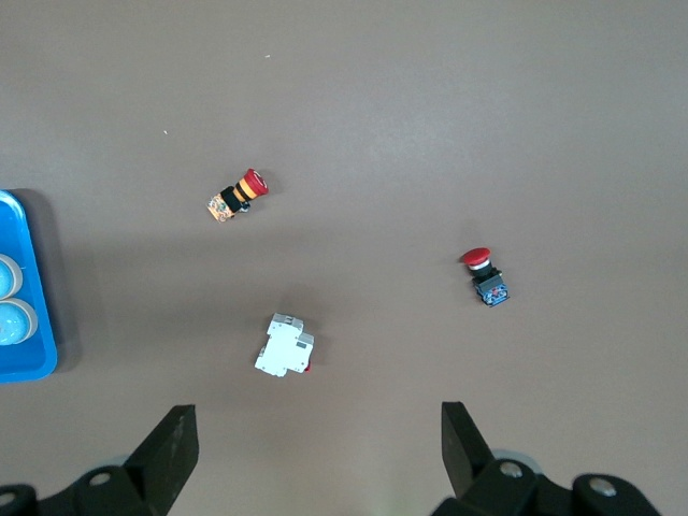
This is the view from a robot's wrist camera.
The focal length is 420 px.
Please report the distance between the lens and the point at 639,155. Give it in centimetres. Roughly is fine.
About 57 centimetres from the camera.
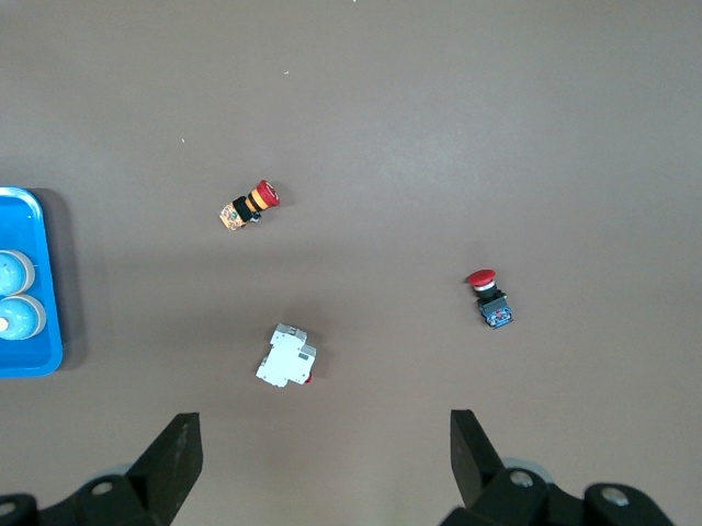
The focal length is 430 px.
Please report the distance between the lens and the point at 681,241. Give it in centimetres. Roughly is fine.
About 60 centimetres from the camera.
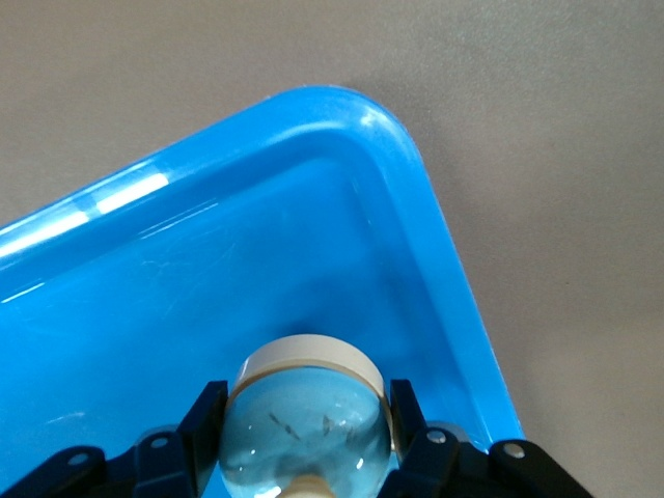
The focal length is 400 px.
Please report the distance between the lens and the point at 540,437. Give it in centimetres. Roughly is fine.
About 20 centimetres from the camera.
